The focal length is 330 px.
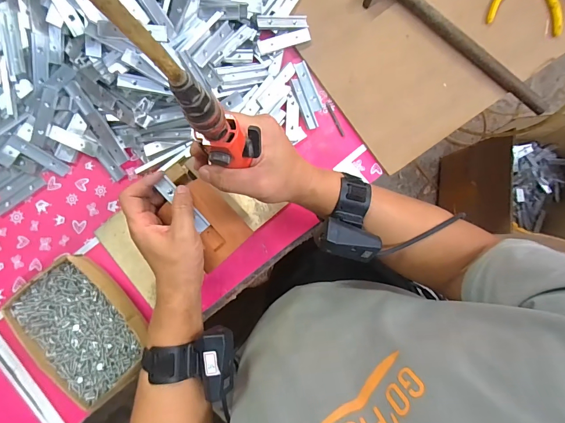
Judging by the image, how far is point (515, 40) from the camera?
491 mm

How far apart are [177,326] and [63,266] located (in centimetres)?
18.9

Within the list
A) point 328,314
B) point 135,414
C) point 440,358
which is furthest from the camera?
point 328,314

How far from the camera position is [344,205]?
370 mm

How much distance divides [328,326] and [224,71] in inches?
14.22

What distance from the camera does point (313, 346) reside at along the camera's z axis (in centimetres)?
37.5

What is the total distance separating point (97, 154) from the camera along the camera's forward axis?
0.461 metres

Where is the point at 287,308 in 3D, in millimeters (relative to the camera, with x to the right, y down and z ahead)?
(7, 132, 460)

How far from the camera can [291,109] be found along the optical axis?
0.482m

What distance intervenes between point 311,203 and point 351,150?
163 millimetres

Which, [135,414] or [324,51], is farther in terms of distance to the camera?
[324,51]

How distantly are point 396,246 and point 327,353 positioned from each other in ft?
0.460

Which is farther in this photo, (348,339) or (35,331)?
(35,331)

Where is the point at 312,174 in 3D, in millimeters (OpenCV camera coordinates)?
(33, -40, 359)

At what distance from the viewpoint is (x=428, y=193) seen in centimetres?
112.7

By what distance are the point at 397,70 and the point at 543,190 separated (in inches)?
31.88

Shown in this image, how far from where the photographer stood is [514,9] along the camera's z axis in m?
0.483

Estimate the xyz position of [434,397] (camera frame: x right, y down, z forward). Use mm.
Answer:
(106, 130, 239)

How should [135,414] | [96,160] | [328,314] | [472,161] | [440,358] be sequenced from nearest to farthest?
[440,358]
[135,414]
[328,314]
[96,160]
[472,161]

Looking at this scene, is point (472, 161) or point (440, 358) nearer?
point (440, 358)

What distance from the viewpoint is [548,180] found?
38.42 inches

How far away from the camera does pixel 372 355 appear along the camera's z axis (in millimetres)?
316

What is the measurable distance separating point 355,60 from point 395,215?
26.3 centimetres
